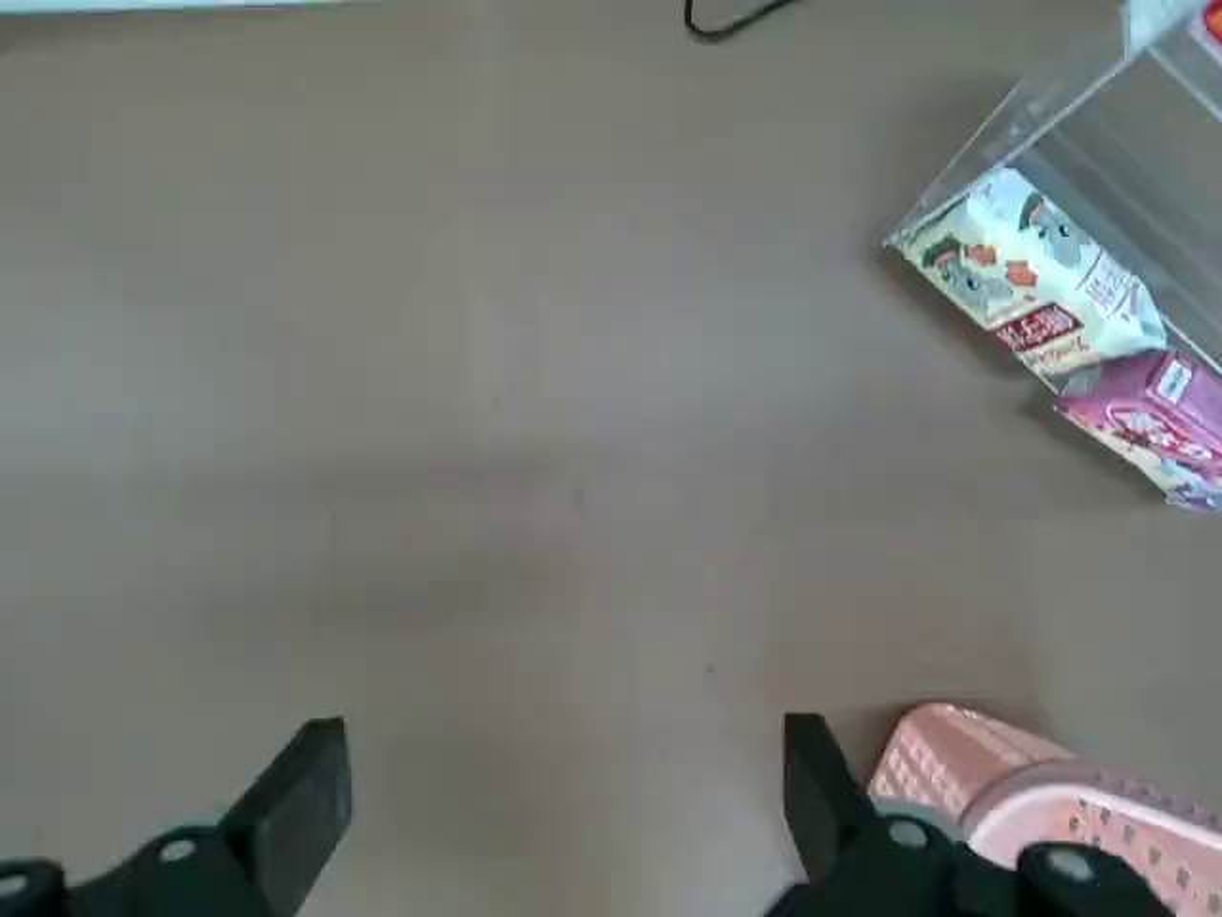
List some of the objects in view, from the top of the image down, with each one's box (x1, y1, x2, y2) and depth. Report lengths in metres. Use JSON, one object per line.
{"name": "clear plastic container", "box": [888, 0, 1222, 371], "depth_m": 0.462}
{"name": "white snack packet", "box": [899, 168, 1167, 376], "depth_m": 0.476}
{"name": "pink snack packet", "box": [1056, 350, 1222, 480], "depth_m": 0.467}
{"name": "pink plastic basket", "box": [869, 703, 1222, 917], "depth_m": 0.444}

